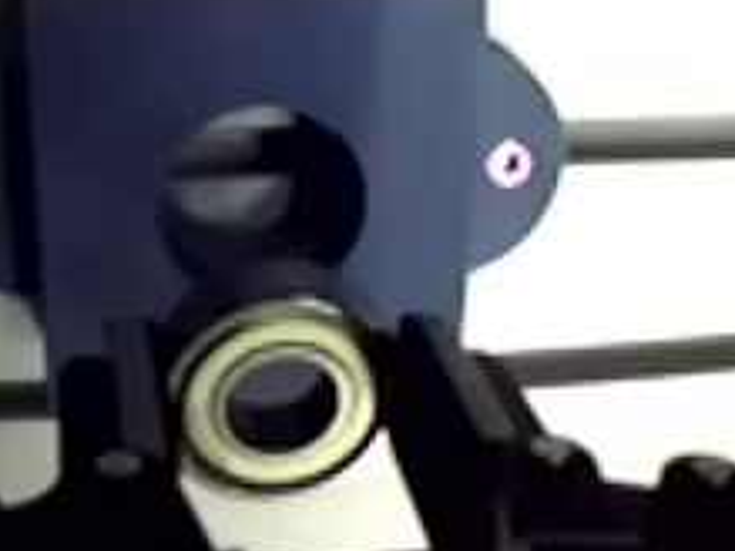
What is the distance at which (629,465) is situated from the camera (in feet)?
0.939

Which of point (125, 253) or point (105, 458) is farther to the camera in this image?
point (125, 253)

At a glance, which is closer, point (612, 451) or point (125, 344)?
point (125, 344)

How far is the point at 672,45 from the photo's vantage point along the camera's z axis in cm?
24.5

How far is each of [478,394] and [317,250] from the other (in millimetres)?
75

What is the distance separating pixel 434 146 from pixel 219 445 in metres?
0.067

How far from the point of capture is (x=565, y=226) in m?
0.257

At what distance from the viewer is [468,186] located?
0.220 metres

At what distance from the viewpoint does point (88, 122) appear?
0.199 m

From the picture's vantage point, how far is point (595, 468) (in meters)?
0.146

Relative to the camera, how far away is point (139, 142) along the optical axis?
0.203 meters

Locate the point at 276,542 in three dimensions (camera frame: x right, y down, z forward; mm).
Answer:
(-19, 58, 276)

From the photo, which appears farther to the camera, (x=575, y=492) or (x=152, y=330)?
(x=152, y=330)

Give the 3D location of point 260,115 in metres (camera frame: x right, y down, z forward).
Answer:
(-0.019, -0.028, 0.230)

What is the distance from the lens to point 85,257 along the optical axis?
0.209 m

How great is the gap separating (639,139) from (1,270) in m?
0.128

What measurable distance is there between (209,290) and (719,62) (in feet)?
0.406

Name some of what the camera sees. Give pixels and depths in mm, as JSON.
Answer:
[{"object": "blue housing", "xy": [112, 102], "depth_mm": 199}, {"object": "bearing", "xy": [273, 398], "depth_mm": 184}, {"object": "round bore", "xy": [263, 189], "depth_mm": 235}]
